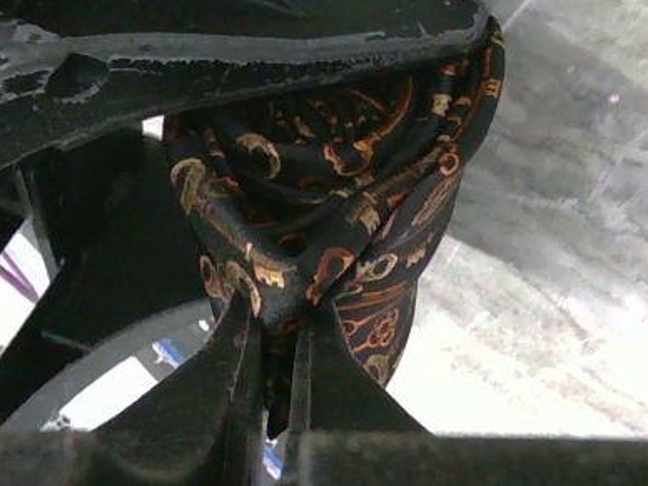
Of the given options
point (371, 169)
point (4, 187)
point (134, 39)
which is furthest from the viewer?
point (4, 187)

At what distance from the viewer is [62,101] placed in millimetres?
106

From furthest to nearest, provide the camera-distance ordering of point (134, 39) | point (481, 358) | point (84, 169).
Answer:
point (481, 358), point (84, 169), point (134, 39)

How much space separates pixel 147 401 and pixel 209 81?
0.054 m

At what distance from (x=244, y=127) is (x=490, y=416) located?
0.139 metres

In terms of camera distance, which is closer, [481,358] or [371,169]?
[371,169]

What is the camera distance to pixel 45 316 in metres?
0.180

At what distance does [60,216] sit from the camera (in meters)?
0.177

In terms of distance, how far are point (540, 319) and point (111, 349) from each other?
110mm

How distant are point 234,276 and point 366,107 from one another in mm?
41

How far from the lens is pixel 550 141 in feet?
0.516

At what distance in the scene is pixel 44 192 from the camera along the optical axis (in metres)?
0.166

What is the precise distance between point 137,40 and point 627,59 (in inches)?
3.51

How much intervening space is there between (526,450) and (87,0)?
113 mm

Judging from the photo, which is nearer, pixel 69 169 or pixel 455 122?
pixel 455 122

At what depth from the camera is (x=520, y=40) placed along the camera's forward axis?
14.9 cm

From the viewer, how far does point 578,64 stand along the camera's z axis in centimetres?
14.2

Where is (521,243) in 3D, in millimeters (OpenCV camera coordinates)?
(49, 0, 180)

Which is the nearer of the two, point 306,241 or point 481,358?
point 306,241

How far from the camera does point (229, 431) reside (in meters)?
0.078

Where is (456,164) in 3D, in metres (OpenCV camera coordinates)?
(0.025, -0.015, 0.135)

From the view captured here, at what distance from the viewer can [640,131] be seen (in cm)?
14.1

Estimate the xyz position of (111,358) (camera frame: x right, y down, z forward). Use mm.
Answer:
(-53, 29, 182)
